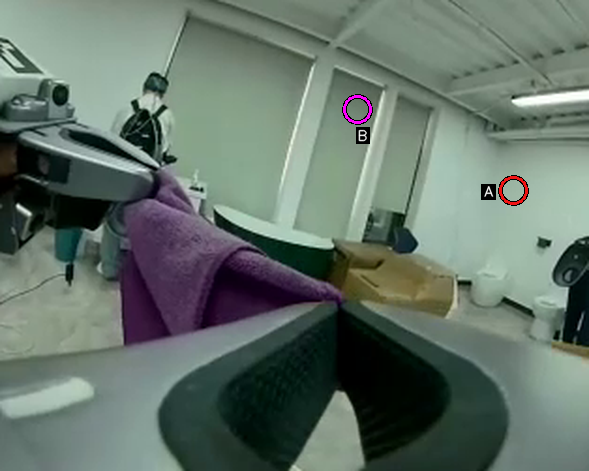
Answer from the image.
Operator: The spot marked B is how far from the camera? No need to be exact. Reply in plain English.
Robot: About 3.4 metres.
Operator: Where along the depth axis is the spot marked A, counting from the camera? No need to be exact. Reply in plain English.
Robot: That's 3.7 metres.
